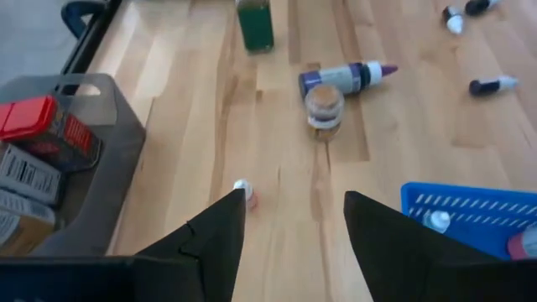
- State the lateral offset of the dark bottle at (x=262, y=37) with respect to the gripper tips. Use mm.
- Looks like 23 mm to the left.
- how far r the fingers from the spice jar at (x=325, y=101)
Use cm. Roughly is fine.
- I'd put it at 18 cm.
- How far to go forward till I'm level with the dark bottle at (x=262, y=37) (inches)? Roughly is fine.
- Something like 12 in.
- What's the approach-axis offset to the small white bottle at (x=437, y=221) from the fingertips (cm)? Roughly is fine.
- 9 cm along the approach axis.
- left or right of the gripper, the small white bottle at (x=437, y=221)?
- Hmm, right.
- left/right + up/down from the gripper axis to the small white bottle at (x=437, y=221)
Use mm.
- Move the gripper 121 mm to the right and 67 mm down.
